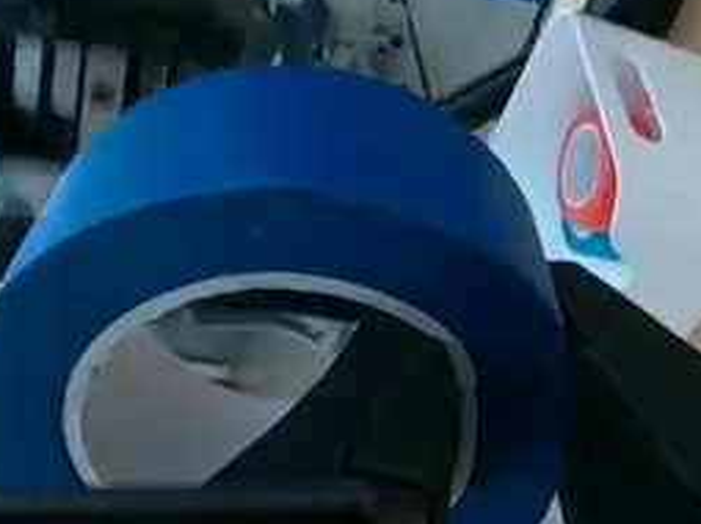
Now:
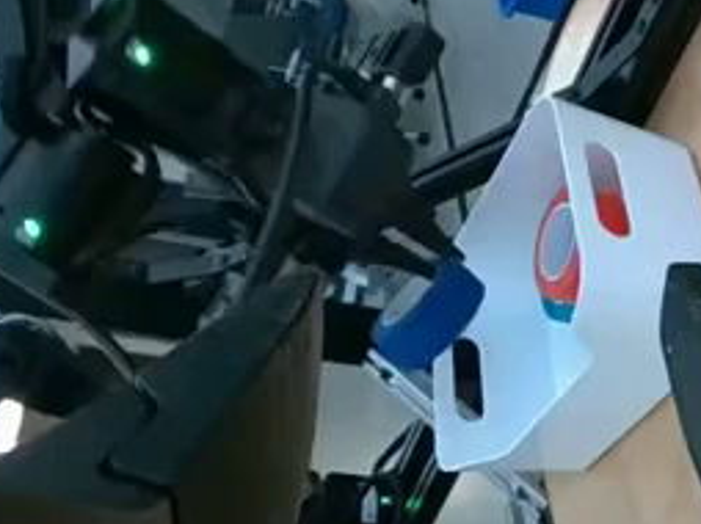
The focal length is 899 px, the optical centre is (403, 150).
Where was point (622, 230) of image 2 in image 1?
[655, 136]
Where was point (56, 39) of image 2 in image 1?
moved
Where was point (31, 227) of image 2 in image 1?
moved
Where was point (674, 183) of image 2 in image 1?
out of view
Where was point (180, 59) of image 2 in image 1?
moved
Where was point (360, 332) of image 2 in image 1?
hidden
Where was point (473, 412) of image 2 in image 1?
hidden
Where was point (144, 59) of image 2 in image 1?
moved
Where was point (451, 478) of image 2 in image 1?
hidden
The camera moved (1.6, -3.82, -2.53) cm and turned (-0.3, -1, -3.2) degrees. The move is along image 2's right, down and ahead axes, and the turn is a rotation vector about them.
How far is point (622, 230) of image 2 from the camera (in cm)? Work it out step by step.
Match in image 1: (655, 136)
Lens distortion: small
With the camera's turn undone = (655, 136) rotated by (0.3, 1, 3.2) degrees = (673, 146)
Parallax in y = 146 − 230 = -84 px
Pixels from centre = 146 − 150 = -4 px
Depth = (focal length × move down − pixels from centre × move ahead) ÷ parallax = (899 × (-3.82) − (-4) × (-2.53)) ÷ (-84) = (-3434.18 − 10.12) ÷ (-84) = -3444.3 ÷ (-84) = 41.0 cm
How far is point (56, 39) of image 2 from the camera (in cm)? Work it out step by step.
Match in image 1: it moved, so can't triangulate
Depth by eye ≈ 36.5 cm
